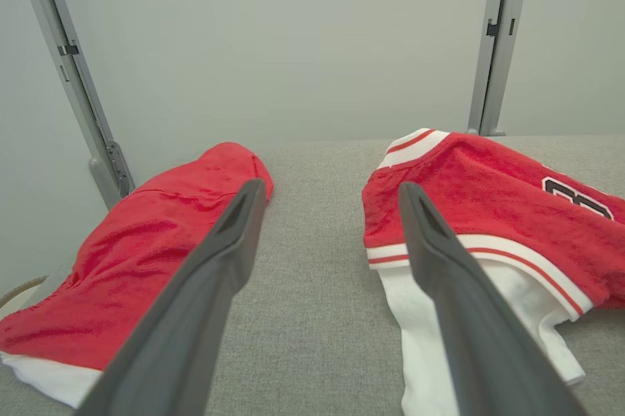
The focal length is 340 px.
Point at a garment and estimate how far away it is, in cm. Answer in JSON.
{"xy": [57, 340], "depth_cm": 22.4}
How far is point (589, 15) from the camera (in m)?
0.71
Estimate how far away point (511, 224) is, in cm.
22.1
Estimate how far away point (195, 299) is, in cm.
6.7
